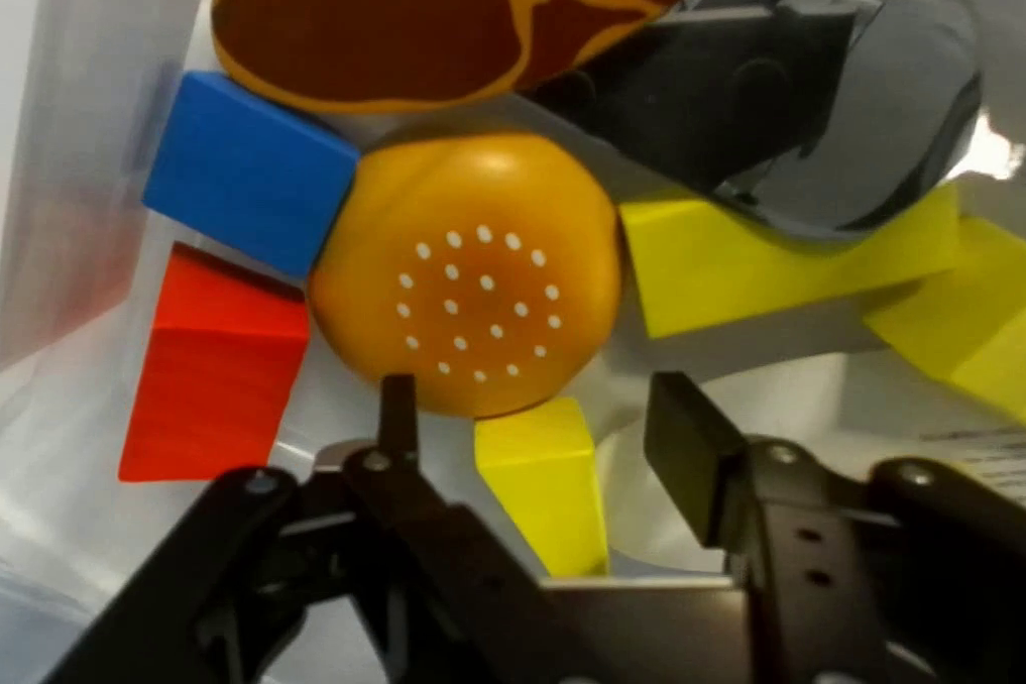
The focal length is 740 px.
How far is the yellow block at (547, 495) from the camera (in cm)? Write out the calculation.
Real span ≈ 2.2 cm
Edge pixels: (504, 508), (599, 481)
Span in pixels = √((599 - 504)² + (508 - 481)²) = 99 px
Depth = focal length × real span / span in pixels = 740 × 2.2 / 99 = 16.4 cm
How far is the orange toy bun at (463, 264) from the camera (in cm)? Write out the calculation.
Real span ≈ 6.3 cm
Edge pixels: (342, 210), (611, 330)
Span in pixels = √((611 - 342)² + (330 - 210)²) = 295 px
Depth = focal length × real span / span in pixels = 740 × 6.3 / 295 = 15.8 cm
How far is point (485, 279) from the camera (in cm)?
15.5
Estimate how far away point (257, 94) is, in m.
0.150
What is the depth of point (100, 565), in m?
0.260
